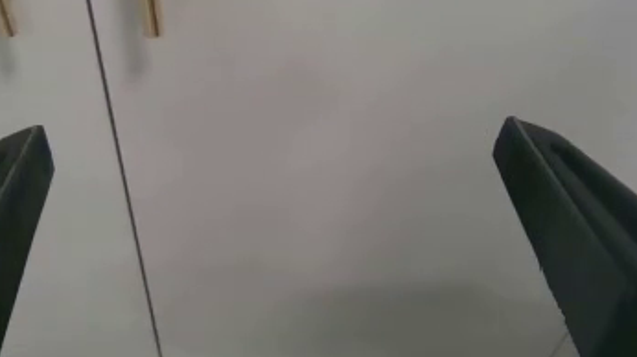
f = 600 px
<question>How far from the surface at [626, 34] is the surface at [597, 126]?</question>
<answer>About 7.4 cm.</answer>
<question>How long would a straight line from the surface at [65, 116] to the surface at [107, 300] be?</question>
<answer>Roughly 22.2 cm in a straight line.</answer>
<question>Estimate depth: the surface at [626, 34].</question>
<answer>Roughly 37.8 cm.</answer>
